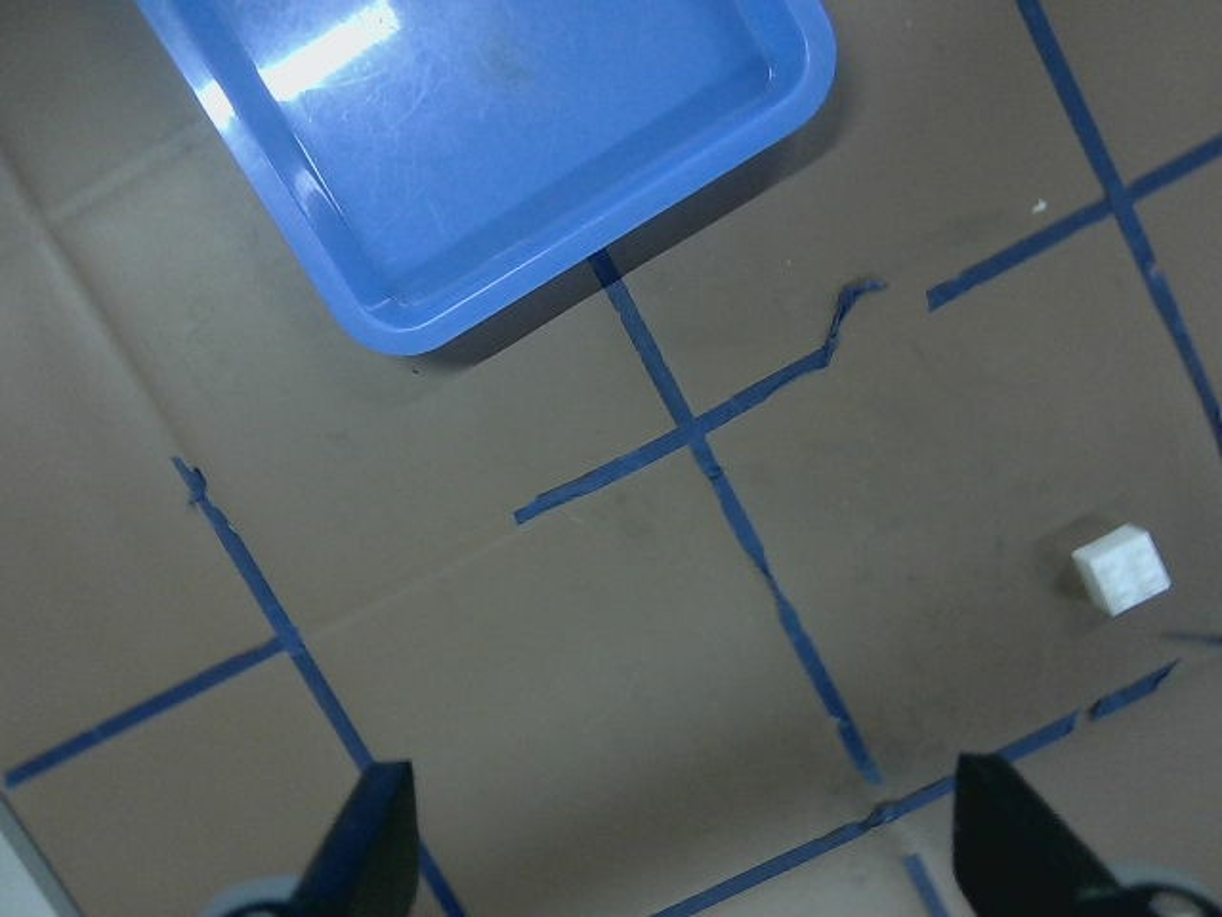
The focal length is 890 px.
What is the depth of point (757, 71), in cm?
42.9
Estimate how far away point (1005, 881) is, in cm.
12.6
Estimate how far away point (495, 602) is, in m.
0.468
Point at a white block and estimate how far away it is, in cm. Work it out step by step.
Location: (1121, 568)
Opposite edges: (1105, 536), (1139, 603)
Span in pixels = √((1139 − 1105)² + (603 − 536)²) = 75 px
True span ≈ 3.6 cm
Distance = focal length × true span / span in pixels = 890 × 3.6 / 75 = 42.7 cm
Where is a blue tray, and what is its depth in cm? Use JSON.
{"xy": [443, 151], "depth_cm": 43.6}
